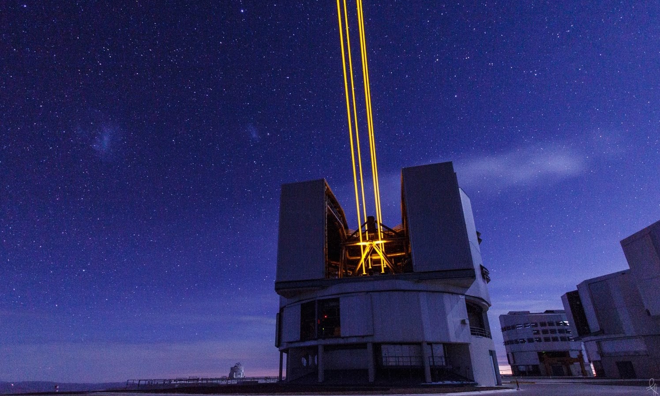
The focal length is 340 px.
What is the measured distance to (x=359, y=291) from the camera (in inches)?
1350

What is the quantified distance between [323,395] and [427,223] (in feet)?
80.9

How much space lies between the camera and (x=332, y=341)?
108 feet

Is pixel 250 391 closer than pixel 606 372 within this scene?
Yes

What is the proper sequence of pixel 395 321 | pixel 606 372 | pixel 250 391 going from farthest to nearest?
pixel 606 372, pixel 395 321, pixel 250 391

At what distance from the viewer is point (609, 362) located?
159 ft

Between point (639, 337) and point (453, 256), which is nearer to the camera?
point (453, 256)

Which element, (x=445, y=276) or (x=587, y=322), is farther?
(x=587, y=322)

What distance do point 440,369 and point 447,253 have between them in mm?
11481

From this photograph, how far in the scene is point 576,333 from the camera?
5572 centimetres

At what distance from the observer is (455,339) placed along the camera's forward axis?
3325 cm

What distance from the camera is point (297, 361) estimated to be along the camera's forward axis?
4100 cm

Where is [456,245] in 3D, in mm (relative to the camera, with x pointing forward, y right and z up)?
(35750, 13151, -4934)

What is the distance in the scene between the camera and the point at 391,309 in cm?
3309

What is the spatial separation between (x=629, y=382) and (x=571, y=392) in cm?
2414

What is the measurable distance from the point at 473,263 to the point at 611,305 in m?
29.0

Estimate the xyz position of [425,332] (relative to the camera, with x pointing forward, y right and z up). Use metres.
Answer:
(32.22, 9.00, -12.64)

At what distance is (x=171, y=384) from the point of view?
43.7m

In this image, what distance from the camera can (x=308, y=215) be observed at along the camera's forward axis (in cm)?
3994

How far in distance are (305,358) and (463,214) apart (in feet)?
82.8

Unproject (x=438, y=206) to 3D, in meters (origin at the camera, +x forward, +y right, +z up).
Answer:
(38.12, 12.02, -0.91)

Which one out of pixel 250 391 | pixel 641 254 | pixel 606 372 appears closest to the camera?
pixel 250 391

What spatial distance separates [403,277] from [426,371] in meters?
8.62
